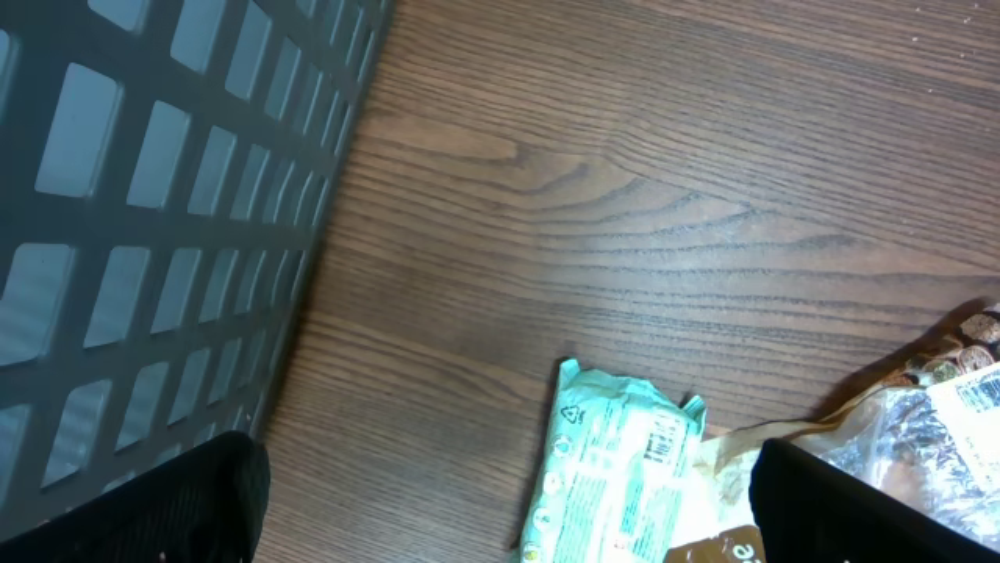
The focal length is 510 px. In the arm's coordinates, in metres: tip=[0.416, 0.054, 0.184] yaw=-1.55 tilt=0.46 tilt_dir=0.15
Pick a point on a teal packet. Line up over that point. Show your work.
Teal packet: pixel (622, 438)
Spot straight below the gripper: (521, 344)
Gap right in the image: about 0.053 m
Gap up in the image: about -0.045 m
Image right, in the arm's axes = (cos(yaw), sin(yaw)) = (cos(-1.55), sin(-1.55)) = (0.021, -1.000)
Image up, in the arm's axes = (-sin(yaw), cos(yaw)) = (1.000, 0.021)
Move = gap right * image right + gap up * image up = 0.053 * (0.021, -1.000) + (-0.045) * (1.000, 0.021) = (-0.044, -0.054) m
New position = tip + move = (0.416, 0.054) + (-0.044, -0.054) = (0.372, 0.000) m
Length of the move = sqrt((-0.044)^2 + (-0.054)^2) = 0.070 m
Lined up before moving (within 0.02 m)? 0.070 >= 0.02, so no
